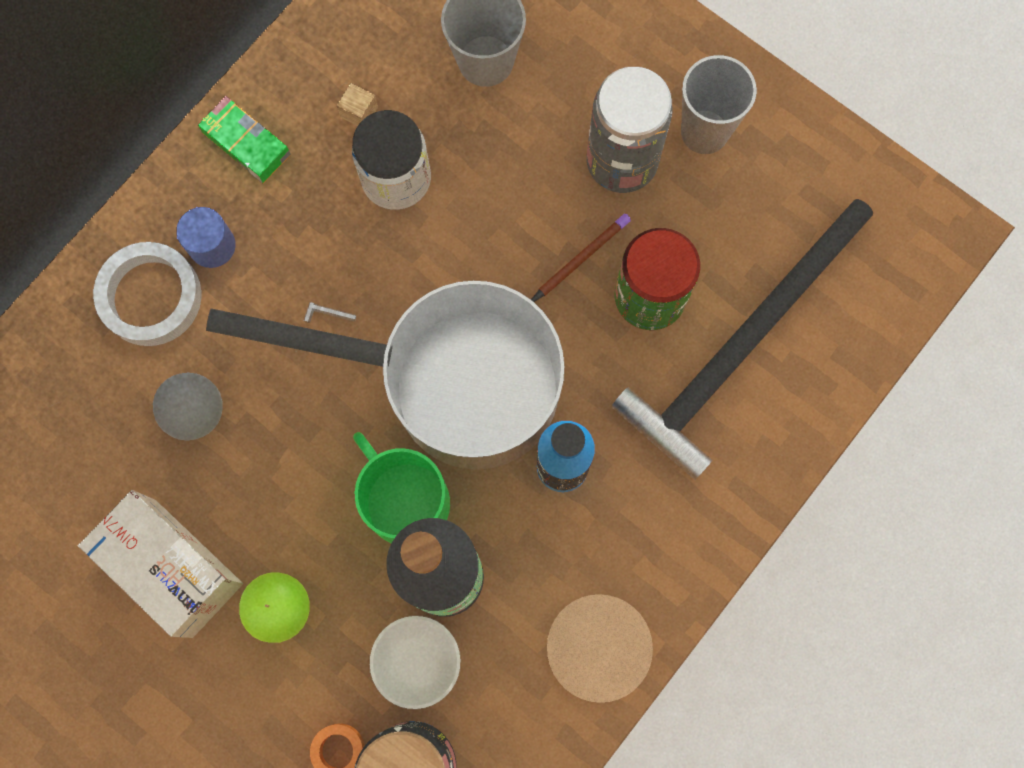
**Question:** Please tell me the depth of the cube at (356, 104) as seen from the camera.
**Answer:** 1.30 meters

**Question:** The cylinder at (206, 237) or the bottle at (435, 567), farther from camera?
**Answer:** the cylinder

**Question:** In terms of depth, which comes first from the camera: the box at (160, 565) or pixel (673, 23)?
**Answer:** the box at (160, 565)

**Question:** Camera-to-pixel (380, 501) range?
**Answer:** 1.24 meters

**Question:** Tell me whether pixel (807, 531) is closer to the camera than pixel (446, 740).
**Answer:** no

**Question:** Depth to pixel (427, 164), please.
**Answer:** 1.27 meters

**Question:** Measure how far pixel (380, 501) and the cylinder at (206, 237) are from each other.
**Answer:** 0.32 meters

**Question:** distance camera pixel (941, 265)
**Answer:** 1.29 meters

